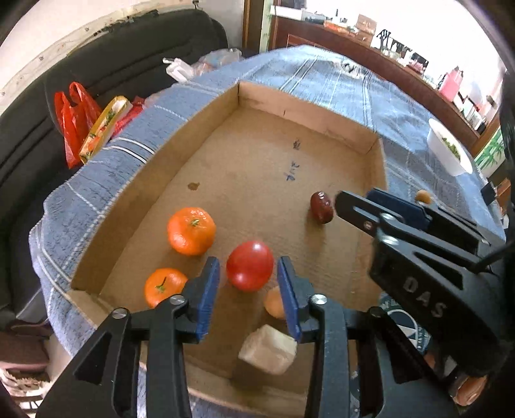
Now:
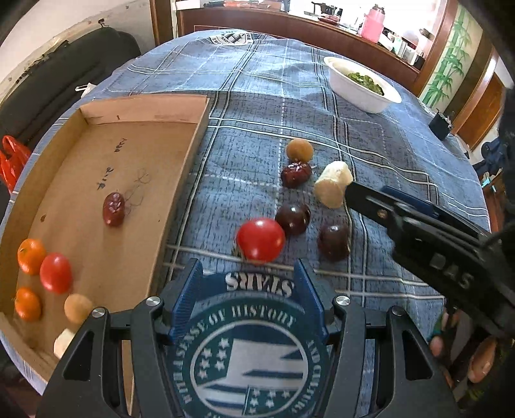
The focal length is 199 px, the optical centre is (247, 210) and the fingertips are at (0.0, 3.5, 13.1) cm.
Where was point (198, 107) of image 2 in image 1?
[368, 140]
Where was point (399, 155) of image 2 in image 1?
[465, 215]
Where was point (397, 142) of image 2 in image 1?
[465, 205]
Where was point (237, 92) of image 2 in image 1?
[380, 133]
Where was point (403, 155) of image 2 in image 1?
[467, 215]
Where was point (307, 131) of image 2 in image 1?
[422, 183]
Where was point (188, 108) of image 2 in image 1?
[360, 137]
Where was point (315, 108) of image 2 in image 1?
[426, 166]
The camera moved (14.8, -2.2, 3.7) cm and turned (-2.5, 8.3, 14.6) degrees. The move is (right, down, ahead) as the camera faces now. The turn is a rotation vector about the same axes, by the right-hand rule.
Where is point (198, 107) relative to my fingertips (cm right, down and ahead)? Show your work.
Match in image 1: (368, 140)
Lens distortion: too large to triangulate
Depth by eye ≈ 18.9 cm
Right of the camera ≈ -5.3 cm
Down from the camera ≈ -11.2 cm
From the fingertips = (right, down, depth) − fingertips = (-5.3, -11.2, 18.9) − (0.0, 3.5, 13.1) = (-5.3, -14.7, 5.8) cm
Is that point where the fingertips would close? no
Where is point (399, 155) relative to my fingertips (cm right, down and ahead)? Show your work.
Match in image 1: (465, 215)
Lens distortion: too large to triangulate
Depth by eye ≈ 21.2 cm
Right of the camera ≈ 21.5 cm
Down from the camera ≈ -7.8 cm
From the fingertips = (right, down, depth) − fingertips = (21.5, -7.8, 21.2) − (0.0, 3.5, 13.1) = (21.5, -11.3, 8.1) cm
Is that point where the fingertips would close? no
